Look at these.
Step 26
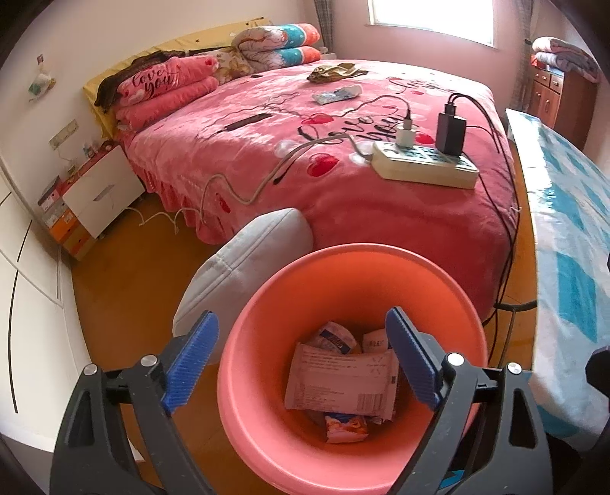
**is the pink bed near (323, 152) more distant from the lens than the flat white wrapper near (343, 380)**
yes

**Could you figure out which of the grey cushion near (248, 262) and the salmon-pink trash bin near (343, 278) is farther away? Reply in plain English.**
The grey cushion, by depth.

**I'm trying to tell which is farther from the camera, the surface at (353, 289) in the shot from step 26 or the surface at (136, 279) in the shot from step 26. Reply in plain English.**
I'd go with the surface at (136, 279) in the shot from step 26.

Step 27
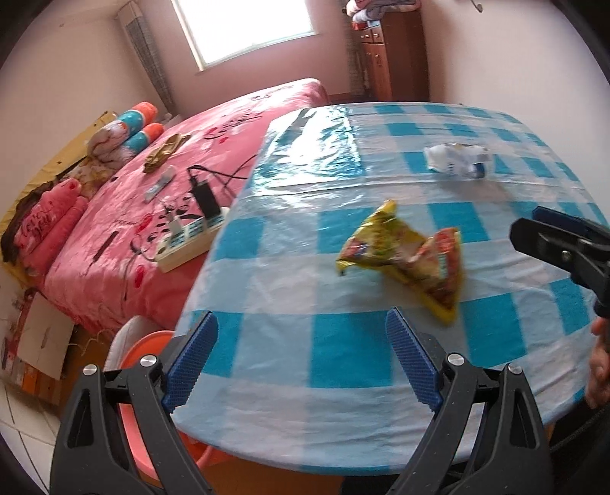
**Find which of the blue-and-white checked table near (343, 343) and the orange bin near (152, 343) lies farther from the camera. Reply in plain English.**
The orange bin is deeper.

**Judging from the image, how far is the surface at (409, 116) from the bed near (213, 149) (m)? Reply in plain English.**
Somewhere around 0.675 m.

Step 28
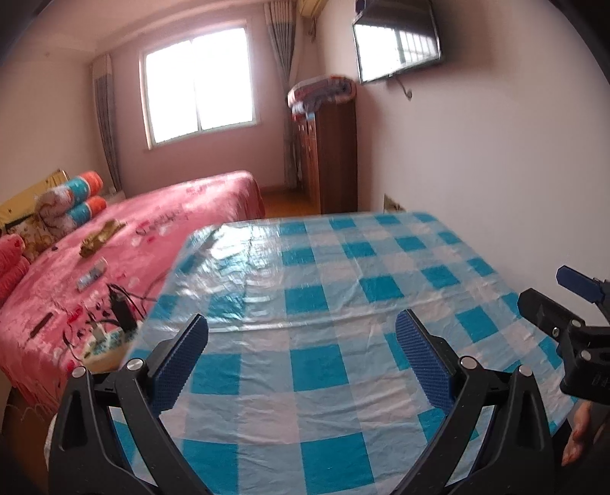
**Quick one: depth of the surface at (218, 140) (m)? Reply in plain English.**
Looks like 2.380 m.

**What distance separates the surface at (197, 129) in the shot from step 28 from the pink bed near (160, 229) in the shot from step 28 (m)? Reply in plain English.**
Estimated: 2.100 m.

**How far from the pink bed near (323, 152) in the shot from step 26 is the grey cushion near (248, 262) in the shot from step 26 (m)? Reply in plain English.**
Close to 0.229 m.

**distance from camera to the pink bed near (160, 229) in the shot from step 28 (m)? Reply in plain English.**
It's about 0.854 m away.

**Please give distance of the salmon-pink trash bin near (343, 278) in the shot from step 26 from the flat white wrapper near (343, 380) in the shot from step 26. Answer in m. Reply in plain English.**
Somewhere around 0.132 m.

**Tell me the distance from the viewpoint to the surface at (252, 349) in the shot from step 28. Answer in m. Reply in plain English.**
It's roughly 0.249 m from the lens.

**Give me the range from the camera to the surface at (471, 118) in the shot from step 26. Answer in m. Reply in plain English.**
Estimated at 0.435 m.

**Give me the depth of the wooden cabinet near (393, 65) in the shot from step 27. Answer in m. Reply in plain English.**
Approximately 1.111 m.

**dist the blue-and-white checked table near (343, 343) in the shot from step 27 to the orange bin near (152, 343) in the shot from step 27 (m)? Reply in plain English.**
It comes to 0.291 m.

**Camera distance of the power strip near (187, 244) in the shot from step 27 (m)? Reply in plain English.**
0.372 m.

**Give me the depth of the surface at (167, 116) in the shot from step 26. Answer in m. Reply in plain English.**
1.018 m, roughly.

